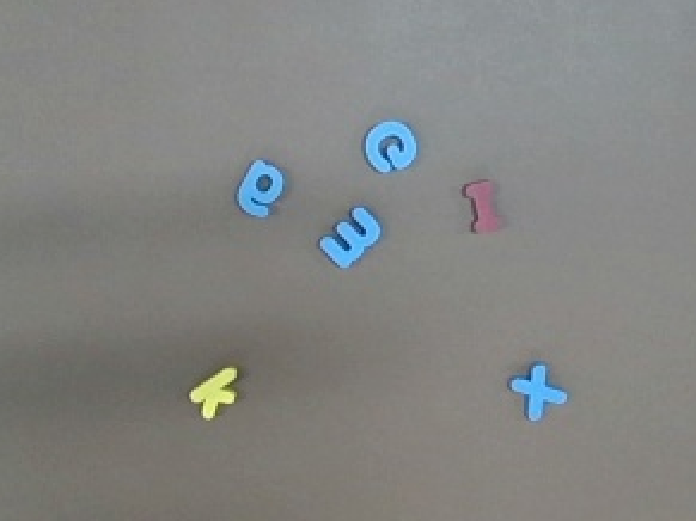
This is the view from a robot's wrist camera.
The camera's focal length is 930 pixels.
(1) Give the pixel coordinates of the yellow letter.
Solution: (214, 395)
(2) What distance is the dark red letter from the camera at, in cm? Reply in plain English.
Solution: The distance between the lens and the dark red letter is 58.0 centimetres.
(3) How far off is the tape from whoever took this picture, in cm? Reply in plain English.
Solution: The camera can't see the tape from here.
